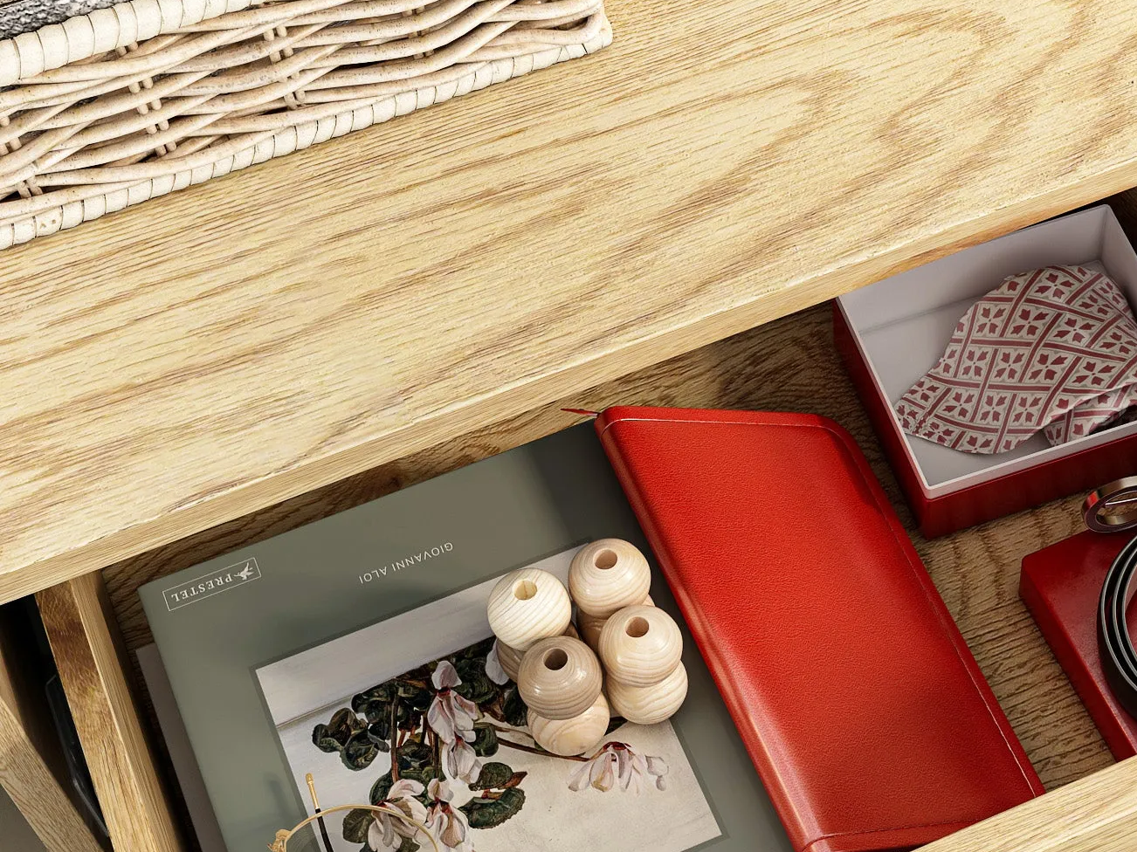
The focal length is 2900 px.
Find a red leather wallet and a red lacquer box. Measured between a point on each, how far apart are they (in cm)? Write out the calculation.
Red leather wallet: at (819, 628), depth ≈ 110.5 cm
Red lacquer box: at (922, 333), depth ≈ 122.1 cm
Difference across the image ≈ 12.5 cm
Depth difference = 122.1 - 110.5 = 11.6 cm
Straight-line distance = √(difference across the image² + depth difference²) = √(12.5² + 11.6²) = 17.1 cm
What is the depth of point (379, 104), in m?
0.953
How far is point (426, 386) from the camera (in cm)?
91.2
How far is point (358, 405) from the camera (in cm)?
90.9
